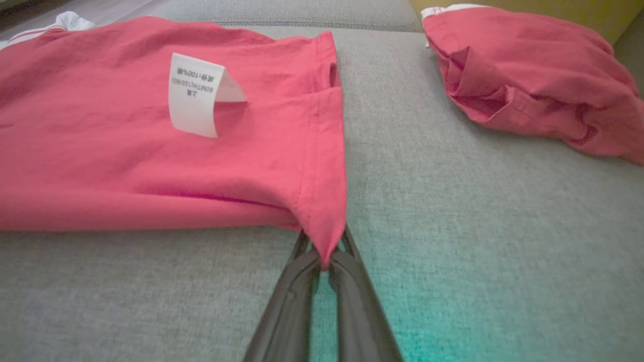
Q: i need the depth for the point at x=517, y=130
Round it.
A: 6 inches.
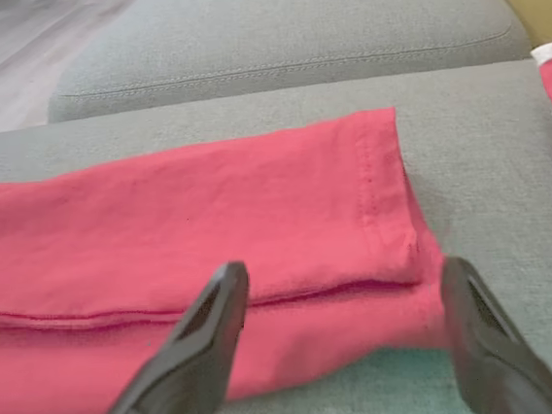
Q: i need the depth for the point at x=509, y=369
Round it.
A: 3 inches.
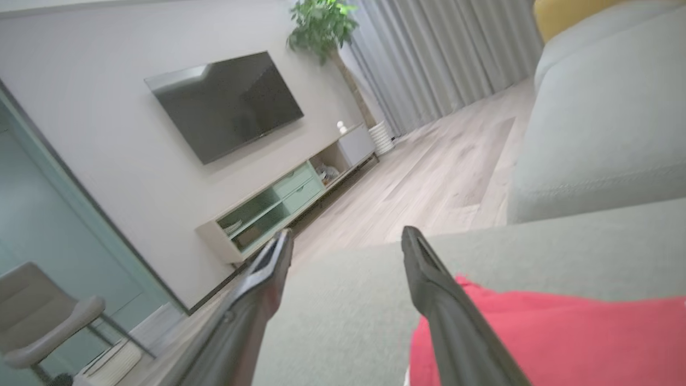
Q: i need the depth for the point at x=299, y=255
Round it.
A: 69 inches.
